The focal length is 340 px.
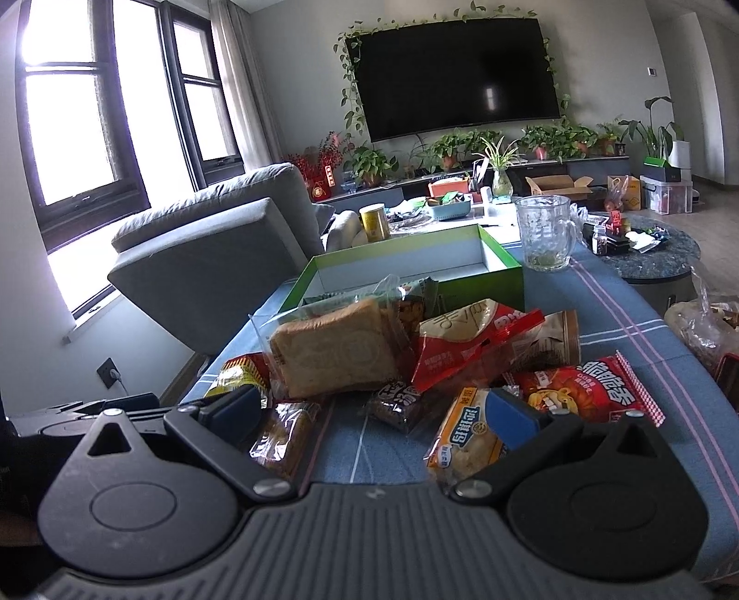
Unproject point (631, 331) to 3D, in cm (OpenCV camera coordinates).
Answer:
(26.9, 2.5, 28.3)

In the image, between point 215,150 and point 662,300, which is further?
point 215,150

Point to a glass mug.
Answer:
[545,236]

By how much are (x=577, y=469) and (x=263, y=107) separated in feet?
9.095

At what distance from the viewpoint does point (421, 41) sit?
6.610 feet

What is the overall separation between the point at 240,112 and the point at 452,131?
1593mm

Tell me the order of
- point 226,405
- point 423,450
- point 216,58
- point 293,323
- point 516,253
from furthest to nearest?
point 216,58
point 516,253
point 293,323
point 423,450
point 226,405

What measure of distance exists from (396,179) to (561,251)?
2257mm

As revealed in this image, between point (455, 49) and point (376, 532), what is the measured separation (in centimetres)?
288.2

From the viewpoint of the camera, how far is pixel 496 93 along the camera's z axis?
2.159 meters

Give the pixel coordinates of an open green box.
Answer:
[467,273]

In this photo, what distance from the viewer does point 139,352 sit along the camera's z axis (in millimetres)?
1113

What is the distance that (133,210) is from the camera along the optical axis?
122.8 cm

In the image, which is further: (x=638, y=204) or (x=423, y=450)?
(x=638, y=204)

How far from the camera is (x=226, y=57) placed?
1.826 meters

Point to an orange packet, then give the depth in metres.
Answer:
(467, 443), 0.198 metres

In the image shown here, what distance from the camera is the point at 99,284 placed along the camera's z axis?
1.046 m

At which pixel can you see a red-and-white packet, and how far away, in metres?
[471, 346], 0.264 metres

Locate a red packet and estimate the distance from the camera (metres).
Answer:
(596, 388), 0.206 metres

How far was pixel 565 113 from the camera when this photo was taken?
2.169 m

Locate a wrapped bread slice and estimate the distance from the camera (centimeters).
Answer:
(337, 351), 29.0 centimeters

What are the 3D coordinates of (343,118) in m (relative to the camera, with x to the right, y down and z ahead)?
(-0.224, -1.457, 2.366)

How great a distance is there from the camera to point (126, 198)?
3.868 feet
